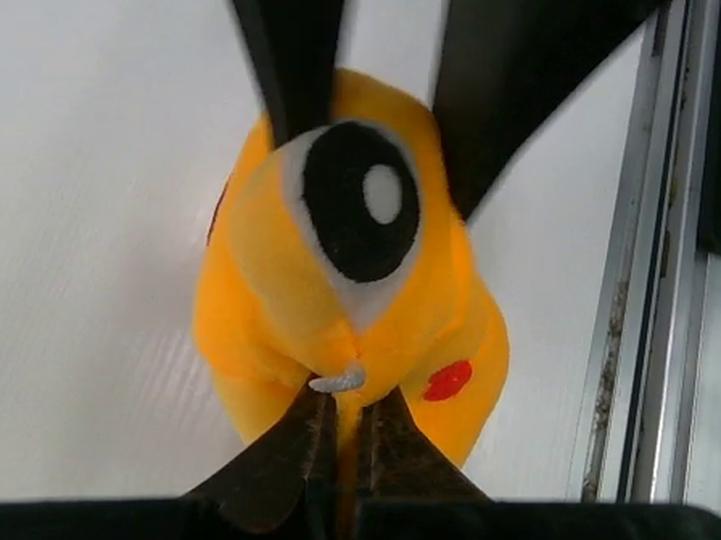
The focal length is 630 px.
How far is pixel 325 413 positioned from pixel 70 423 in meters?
0.190

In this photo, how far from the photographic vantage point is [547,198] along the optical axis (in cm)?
33.7

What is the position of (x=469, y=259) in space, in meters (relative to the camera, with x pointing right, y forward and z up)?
(0.023, 0.135, 0.002)

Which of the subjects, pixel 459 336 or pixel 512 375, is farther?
pixel 512 375

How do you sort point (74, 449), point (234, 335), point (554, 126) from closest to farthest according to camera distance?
1. point (234, 335)
2. point (74, 449)
3. point (554, 126)

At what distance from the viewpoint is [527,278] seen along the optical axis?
1.044 feet

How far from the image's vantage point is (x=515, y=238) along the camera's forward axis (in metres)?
0.325

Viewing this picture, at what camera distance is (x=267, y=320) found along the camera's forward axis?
0.372 ft

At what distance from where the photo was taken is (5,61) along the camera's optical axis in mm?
308

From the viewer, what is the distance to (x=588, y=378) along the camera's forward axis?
0.305m

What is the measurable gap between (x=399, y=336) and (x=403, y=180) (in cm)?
2.9

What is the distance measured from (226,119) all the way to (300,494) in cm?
27.0

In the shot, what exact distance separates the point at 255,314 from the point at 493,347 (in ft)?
0.220

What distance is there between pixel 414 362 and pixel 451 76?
0.201 ft

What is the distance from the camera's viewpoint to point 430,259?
12.2 centimetres

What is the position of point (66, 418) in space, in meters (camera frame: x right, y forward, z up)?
(-0.121, 0.258, -0.061)

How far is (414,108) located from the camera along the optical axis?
0.422ft

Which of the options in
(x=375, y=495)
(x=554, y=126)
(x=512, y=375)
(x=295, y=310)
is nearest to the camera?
(x=375, y=495)

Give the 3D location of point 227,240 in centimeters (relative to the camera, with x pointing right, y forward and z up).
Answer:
(-2.3, 11.0, 0.5)

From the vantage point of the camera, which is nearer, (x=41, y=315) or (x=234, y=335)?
(x=234, y=335)

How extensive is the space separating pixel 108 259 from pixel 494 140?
217 mm

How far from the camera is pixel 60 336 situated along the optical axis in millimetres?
269

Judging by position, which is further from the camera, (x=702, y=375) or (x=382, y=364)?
(x=702, y=375)
